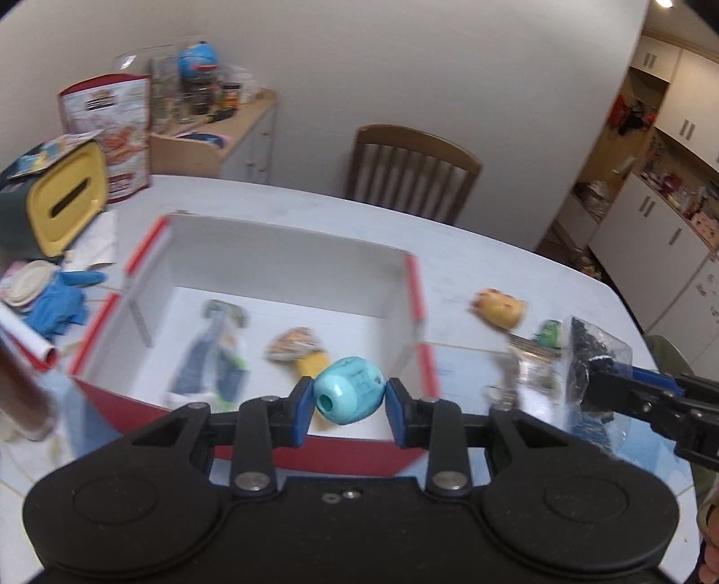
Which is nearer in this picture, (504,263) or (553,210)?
(504,263)

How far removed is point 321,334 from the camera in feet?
1.227

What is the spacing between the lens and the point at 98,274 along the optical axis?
13.22 inches

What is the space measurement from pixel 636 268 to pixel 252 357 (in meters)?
2.500

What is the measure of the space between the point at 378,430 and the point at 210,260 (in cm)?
25.3

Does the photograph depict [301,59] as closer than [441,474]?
No

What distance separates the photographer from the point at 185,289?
370 mm

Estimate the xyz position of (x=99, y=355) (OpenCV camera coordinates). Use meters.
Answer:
(-0.197, 0.039, 0.203)

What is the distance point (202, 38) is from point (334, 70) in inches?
18.40

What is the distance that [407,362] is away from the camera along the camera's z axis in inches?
11.54

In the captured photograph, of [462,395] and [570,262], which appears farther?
[570,262]

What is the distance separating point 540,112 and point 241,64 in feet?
3.504

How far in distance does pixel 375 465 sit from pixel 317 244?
0.217 m

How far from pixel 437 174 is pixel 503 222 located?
1.452ft

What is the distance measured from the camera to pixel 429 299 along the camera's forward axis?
0.459 meters

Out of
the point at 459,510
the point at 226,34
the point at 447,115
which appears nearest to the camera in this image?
the point at 459,510

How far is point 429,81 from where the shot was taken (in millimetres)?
907

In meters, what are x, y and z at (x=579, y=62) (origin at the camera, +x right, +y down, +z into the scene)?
(0.830, -0.889, 0.760)

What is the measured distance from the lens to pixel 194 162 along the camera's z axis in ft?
1.772

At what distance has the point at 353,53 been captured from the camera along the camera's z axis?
837mm

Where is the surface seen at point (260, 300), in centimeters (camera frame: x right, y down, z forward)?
(-11.0, -0.6, 38.6)

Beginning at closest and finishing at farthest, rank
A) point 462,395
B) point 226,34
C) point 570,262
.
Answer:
1. point 462,395
2. point 226,34
3. point 570,262

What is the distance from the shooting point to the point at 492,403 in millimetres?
363
